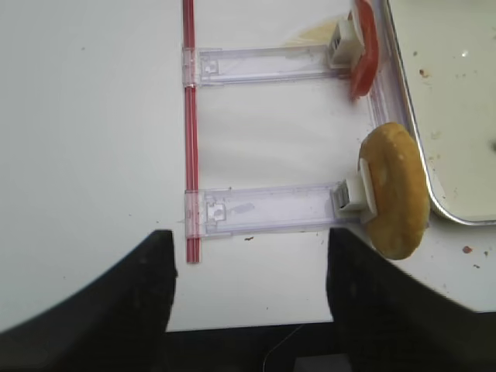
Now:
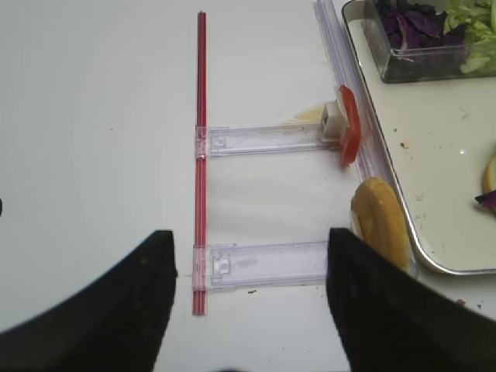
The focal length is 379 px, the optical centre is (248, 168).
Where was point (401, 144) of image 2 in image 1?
[420, 71]
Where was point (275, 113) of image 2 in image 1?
[276, 31]
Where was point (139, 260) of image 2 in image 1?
on the gripper
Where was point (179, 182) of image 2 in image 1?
[166, 116]
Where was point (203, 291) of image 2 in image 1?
[197, 238]
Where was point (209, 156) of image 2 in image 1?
[199, 85]
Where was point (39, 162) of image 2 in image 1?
[3, 90]
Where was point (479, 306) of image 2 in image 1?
[485, 253]
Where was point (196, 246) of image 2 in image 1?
[188, 191]
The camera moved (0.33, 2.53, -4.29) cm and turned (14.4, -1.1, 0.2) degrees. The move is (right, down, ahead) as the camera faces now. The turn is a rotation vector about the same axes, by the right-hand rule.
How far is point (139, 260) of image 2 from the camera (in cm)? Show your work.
Same point in image 1: it moves with the camera, so can't triangulate
Depth by eye ≈ 9.5 cm
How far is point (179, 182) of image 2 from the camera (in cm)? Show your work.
Same point in image 1: (166, 116)
Lens distortion: small
With the camera's turn undone = (166, 116) rotated by (-14.4, 1.1, -0.2) degrees = (174, 212)
Shift in y = 212 - 182 = 30 px
Pixels from centre = 212 - 168 = 44 px
Depth = (focal length × move down - pixels from centre × move ahead) / shift = (379 × 2.53 - 44 × (-4.29)) / 30 = (958.87 - (-188.76)) / 30 = 1147.63 / 30 = 38.3 cm
